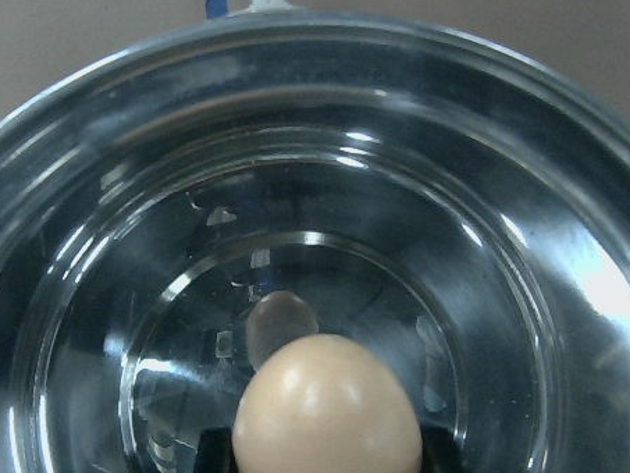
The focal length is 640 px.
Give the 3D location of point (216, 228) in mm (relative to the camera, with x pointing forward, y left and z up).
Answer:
(232, 36, 3)

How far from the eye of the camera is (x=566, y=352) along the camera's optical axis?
0.208 metres

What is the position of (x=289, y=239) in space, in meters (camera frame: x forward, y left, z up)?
(0.240, 0.009, -0.001)

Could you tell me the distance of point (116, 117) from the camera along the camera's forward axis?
0.550 feet

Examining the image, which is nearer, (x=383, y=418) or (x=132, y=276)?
(x=383, y=418)

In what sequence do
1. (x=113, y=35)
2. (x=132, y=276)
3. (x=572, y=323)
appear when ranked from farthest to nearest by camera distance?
(x=113, y=35)
(x=132, y=276)
(x=572, y=323)

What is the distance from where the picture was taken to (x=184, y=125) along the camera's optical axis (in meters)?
0.183

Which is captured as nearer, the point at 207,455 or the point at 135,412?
the point at 207,455

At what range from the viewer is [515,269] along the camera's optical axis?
0.706 ft

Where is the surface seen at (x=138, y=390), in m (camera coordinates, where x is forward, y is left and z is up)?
(0.238, 0.066, -0.058)

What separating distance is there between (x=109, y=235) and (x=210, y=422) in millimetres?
85

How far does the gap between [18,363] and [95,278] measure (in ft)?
0.120

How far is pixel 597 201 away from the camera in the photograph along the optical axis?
0.177m

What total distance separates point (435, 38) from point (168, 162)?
85 millimetres

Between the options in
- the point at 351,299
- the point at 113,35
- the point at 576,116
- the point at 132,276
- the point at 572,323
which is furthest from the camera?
the point at 113,35

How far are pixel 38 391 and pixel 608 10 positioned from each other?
0.287 metres

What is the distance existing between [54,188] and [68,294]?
0.047 metres

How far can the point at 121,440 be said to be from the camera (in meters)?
0.233

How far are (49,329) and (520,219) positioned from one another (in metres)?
0.153

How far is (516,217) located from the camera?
20.1 cm

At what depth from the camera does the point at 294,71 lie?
0.174 metres

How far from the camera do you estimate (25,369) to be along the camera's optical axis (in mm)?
198

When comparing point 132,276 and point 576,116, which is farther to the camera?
point 132,276
